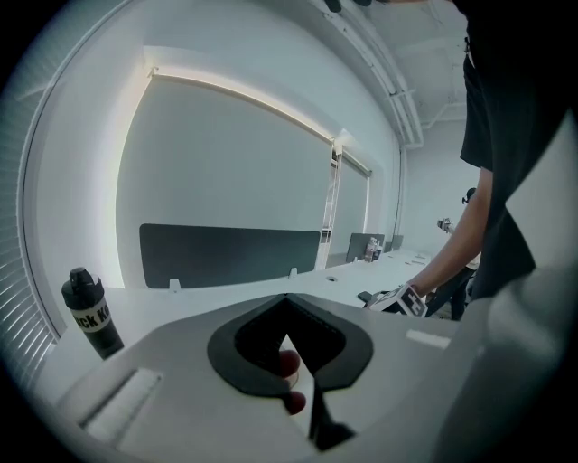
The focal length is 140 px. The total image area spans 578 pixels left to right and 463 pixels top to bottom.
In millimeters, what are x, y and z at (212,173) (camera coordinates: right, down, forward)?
(-350, -262, 575)

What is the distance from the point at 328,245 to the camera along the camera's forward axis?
1.20 m

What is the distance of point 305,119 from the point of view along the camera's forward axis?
2.674ft

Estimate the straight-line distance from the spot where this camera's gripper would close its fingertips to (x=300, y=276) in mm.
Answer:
651

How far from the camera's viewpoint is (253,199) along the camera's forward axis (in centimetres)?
71.6

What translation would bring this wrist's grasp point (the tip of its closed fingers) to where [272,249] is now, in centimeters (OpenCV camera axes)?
(-7.3, 3.7, 48.9)

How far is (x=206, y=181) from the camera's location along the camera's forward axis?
0.57 metres

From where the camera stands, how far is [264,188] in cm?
74.1

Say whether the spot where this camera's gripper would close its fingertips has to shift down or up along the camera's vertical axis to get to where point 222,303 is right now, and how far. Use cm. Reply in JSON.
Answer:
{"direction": "down", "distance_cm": 20.7}

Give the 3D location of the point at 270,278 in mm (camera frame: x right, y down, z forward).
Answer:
(-78, 235, 625)

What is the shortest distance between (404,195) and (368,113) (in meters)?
1.69

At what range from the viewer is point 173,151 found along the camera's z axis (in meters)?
0.45

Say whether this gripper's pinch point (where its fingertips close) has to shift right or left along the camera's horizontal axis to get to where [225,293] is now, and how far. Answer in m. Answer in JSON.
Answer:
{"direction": "left", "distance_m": 0.245}

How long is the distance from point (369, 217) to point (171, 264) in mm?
1866

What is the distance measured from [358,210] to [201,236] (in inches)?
59.55

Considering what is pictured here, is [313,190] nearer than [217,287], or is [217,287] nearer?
[217,287]

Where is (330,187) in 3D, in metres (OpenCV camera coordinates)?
(0.384, -0.359, 1.137)

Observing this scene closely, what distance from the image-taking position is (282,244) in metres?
0.62

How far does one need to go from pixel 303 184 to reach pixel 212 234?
2.193 feet

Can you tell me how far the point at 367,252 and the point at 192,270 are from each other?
4.216 ft

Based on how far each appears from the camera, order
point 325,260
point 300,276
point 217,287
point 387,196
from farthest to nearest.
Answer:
point 387,196 > point 325,260 > point 300,276 > point 217,287

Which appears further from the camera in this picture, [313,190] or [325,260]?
[325,260]

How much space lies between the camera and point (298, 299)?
0.10 metres

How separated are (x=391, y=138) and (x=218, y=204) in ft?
8.68

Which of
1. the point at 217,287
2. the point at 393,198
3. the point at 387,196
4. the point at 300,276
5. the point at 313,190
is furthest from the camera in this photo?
the point at 393,198

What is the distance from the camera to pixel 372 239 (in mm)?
1122
